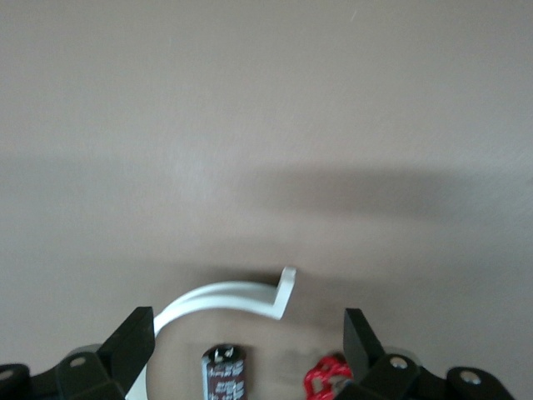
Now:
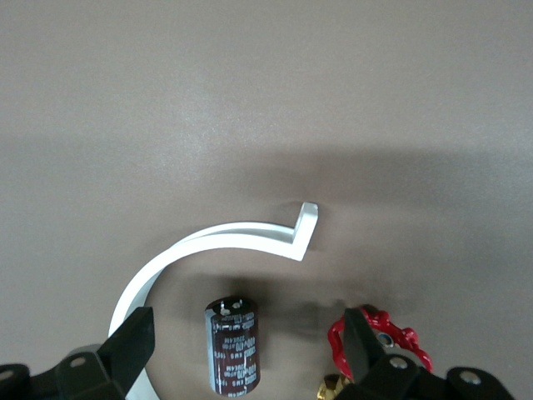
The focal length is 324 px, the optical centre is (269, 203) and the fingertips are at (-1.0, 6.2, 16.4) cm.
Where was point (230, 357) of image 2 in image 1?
[222, 399]
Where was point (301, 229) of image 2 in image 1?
[280, 294]
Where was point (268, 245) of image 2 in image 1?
[253, 305]
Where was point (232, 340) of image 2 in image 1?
[223, 384]
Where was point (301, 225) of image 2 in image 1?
[280, 290]
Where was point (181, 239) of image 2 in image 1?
[181, 296]
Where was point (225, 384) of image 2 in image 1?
out of view
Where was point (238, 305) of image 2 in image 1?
[230, 353]
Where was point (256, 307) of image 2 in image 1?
[245, 355]
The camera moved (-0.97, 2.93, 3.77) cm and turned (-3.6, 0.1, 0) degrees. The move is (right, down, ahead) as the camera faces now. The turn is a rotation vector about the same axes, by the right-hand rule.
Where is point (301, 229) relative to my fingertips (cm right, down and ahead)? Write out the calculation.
Match in image 1: (280, 294)
Lens distortion: small
Without the rotation = (280, 294) rotated by (3.6, -0.1, 0) degrees = (279, 272)
Disparity in y = 272 − 229 = 43 px
Pixels from centre = 272 − 203 = 69 px
Depth = (focal length × move down − pixels from centre × move ahead) / disparity = (324 × 2.93 − 69 × 3.77) / 43 = (949.32 − 260.13) / 43 = 689.19 / 43 = 16.0 cm
Right of the camera = (x − centre x) × depth / focal length = (301 − 269) × 16.0 / 324 = 1.6 cm
Down from the camera = (y − centre y) × depth / focal length = (229 − 203) × 16.0 / 324 = 1.3 cm
From the fingertips = (right, down, depth) − fingertips = (1.6, 1.3, 16.0) − (-1.0, 6.2, 16.4) = (2.6, -4.9, -0.4) cm
Between the fingers? no
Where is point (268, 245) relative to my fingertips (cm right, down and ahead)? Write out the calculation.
Match in image 1: (253, 305)
Lens distortion: small
Without the rotation = (253, 305) rotated by (3.6, -0.1, 0) degrees = (253, 283)
Disparity in y = 283 − 245 = 38 px
Pixels from centre = 283 − 203 = 80 px
Depth = (focal length × move down − pixels from centre × move ahead) / disparity = (324 × 2.93 − 80 × 3.77) / 38 = (949.32 − 301.6) / 38 = 647.72 / 38 = 17.0 cm
Right of the camera = (x − centre x) × depth / focal length = (268 − 269) × 17.0 / 324 = -0.1 cm
Down from the camera = (y − centre y) × depth / focal length = (245 − 203) × 17.0 / 324 = 2.2 cm
From the fingertips = (right, down, depth) − fingertips = (-0.1, 2.2, 17.0) − (-1.0, 6.2, 16.4) = (0.9, -4.0, 0.6) cm
Between the fingers? no
